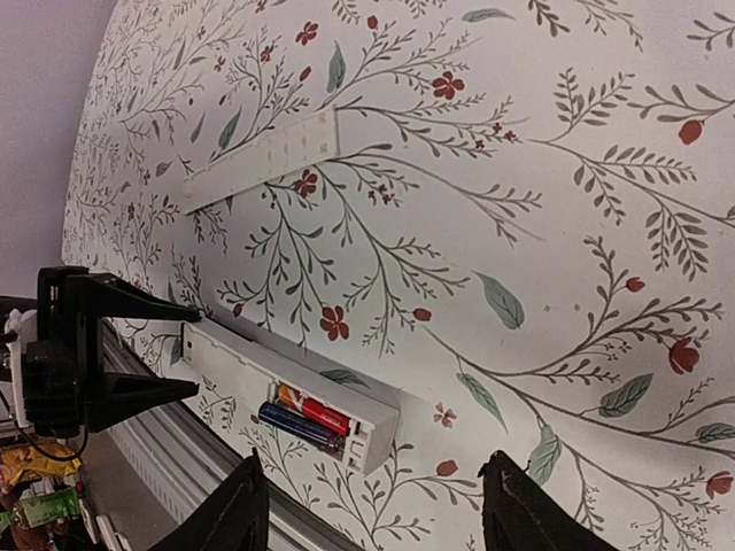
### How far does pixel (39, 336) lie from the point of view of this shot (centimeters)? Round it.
17 centimeters.

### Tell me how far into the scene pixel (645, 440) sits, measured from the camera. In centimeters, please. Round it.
11 centimeters.

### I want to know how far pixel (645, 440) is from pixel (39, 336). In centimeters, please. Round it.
30 centimeters.

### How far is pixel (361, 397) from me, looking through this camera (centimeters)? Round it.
17 centimeters.

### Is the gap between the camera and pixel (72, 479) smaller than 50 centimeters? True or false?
False.

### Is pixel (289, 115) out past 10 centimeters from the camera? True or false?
True.

